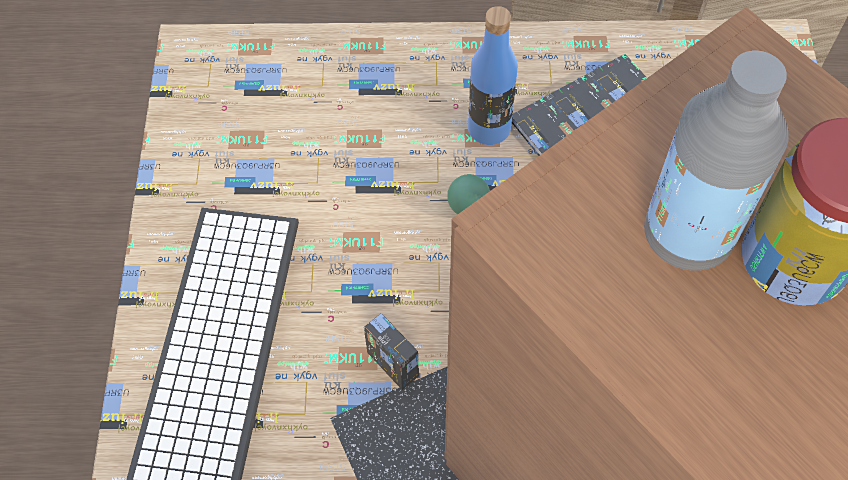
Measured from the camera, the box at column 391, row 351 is 4.0 feet away.
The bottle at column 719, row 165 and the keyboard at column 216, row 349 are 2.7 feet apart.
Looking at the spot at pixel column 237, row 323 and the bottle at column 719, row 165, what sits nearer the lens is the bottle at column 719, row 165.
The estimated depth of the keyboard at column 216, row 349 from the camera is 4.2 feet.
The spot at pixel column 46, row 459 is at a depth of 7.2 feet.
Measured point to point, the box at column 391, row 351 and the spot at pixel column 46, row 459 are 4.2 feet apart.
